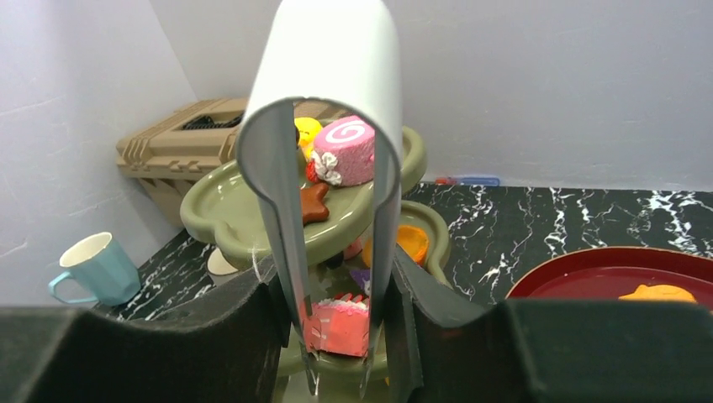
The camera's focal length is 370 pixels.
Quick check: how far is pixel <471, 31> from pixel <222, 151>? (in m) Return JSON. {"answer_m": 0.423}
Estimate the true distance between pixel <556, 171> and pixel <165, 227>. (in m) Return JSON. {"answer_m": 0.799}
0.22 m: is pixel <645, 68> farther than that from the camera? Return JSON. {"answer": true}
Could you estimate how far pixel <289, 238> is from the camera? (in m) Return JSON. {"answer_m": 0.096}
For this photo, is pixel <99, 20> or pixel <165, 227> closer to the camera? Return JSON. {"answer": "pixel <99, 20>"}
